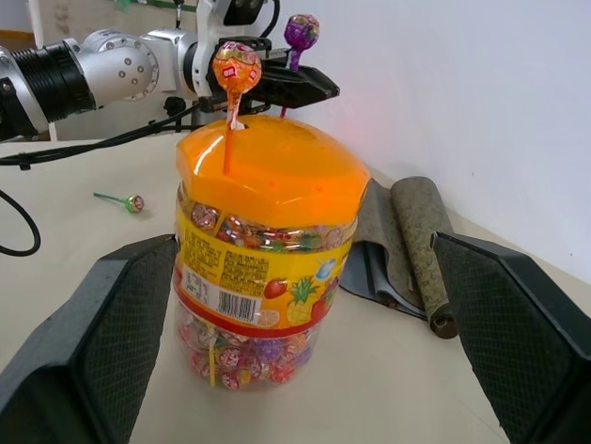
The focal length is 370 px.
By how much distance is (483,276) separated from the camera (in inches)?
3.09

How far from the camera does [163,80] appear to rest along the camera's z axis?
13.56 inches

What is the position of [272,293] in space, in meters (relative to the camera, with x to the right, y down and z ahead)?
(-0.016, 0.050, 0.258)

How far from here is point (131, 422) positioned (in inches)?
2.82

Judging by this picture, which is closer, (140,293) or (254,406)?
(140,293)

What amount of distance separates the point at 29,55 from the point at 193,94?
0.131 meters

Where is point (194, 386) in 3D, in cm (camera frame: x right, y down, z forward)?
(-8.7, 14.2, 31.6)

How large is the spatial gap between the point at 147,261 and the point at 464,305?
0.072 m

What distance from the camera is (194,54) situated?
1.050 ft

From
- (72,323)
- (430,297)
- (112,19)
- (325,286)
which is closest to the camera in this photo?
(72,323)

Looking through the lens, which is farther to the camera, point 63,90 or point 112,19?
point 112,19

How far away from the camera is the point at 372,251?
476mm

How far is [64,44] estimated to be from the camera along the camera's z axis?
29.5 cm

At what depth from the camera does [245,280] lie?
25.2 cm

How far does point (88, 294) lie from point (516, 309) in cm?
7.8

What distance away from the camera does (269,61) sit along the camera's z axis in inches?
12.00

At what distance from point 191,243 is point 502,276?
21.3 cm
